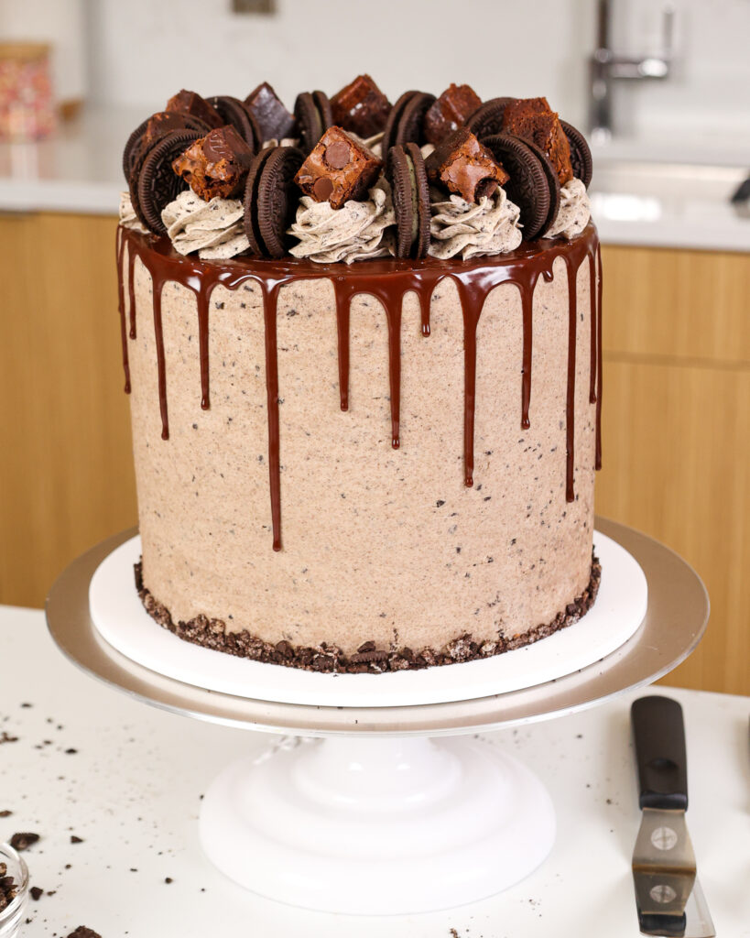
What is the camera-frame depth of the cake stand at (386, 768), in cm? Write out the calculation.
Opposite edges: (49, 635), (707, 618)
Physical size parallel to the image plane: about 26.3 cm
Size in the image = sqrt((707 - 49)^2 + (635 - 618)^2) = 658 px
Focal length: about 2250 px
Depth = focal length * physical size / size in the image = 2250 * 26.3 / 658 = 89.9 cm
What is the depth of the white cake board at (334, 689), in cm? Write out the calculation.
Opposite edges: (91, 623), (646, 612)
Physical size parallel to the image plane: about 21.7 cm
Size in the image = sqrt((646 - 91)^2 + (623 - 612)^2) = 555 px
Depth = focal length * physical size / size in the image = 2250 * 21.7 / 555 = 88.0 cm
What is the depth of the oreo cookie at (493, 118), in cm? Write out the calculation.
Opposite edges: (513, 99), (476, 137)
Physical size parallel to the image plane: about 2.2 cm
Size in the image = sqrt((513 - 476)^2 + (137 - 99)^2) = 53 px
Depth = focal length * physical size / size in the image = 2250 * 2.2 / 53 = 93.4 cm
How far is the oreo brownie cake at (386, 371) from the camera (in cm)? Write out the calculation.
Opposite edges: (360, 75), (356, 671)
Physical size parallel to the image plane: about 23.0 cm
Size in the image = sqrt((360 - 356)^2 + (671 - 75)^2) = 596 px
Depth = focal length * physical size / size in the image = 2250 * 23.0 / 596 = 86.8 cm
